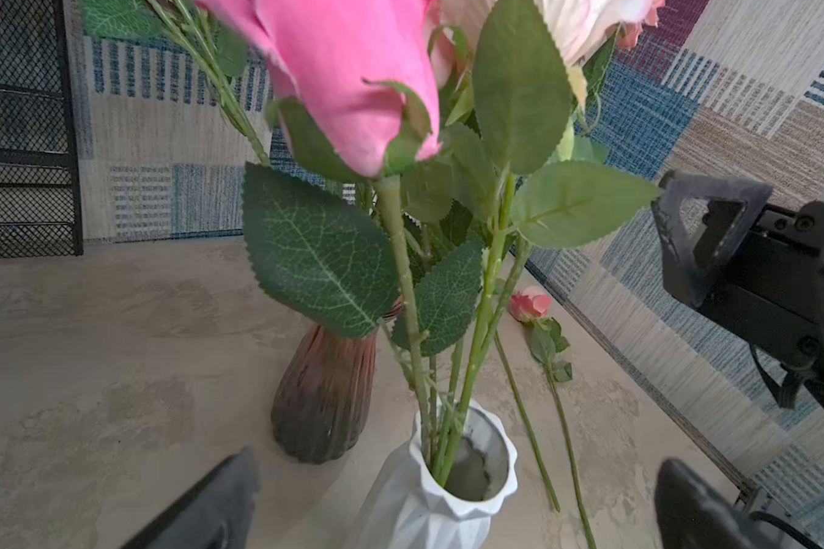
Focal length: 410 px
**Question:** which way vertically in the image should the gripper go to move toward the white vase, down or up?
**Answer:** down

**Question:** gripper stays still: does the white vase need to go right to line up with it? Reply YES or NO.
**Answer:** YES

